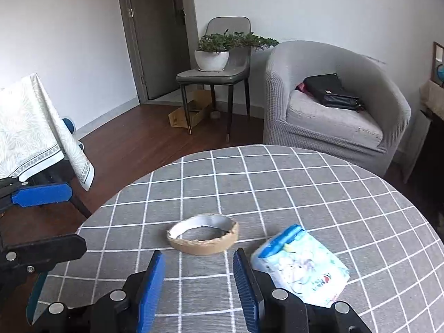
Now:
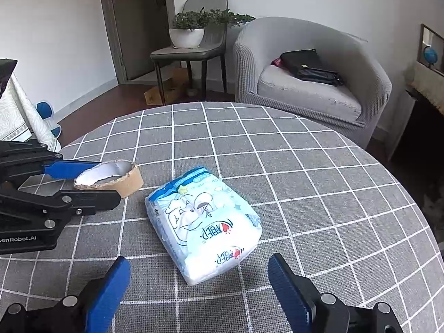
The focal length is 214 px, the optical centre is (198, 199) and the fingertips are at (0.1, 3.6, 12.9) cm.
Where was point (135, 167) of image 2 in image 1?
[235, 224]
